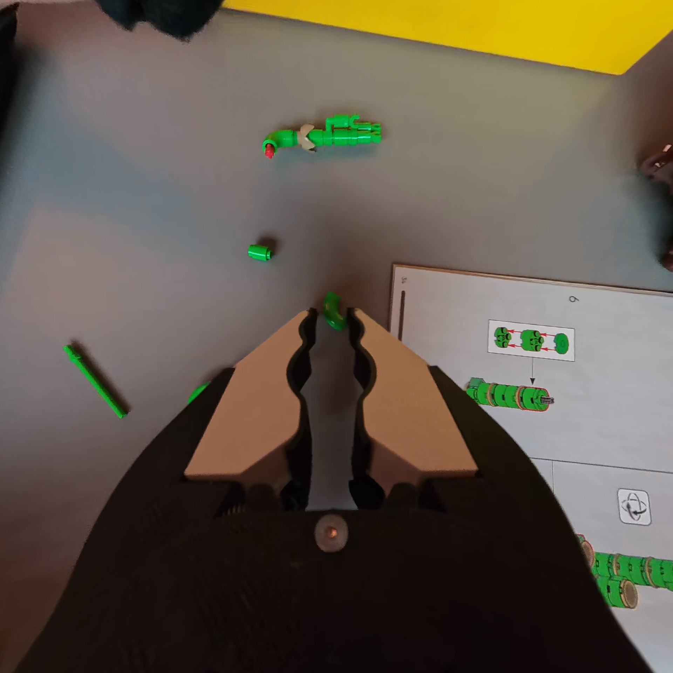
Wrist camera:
Q: Depth of the surface at (81,435) minus depth of the surface at (287,355)?
A: 0.044 metres
Q: Estimate depth: the surface at (309,303).
A: 0.156 metres
Q: Is distance camera to the surface at (332,419) smaller than 0.33 metres? Return a boolean.
A: true
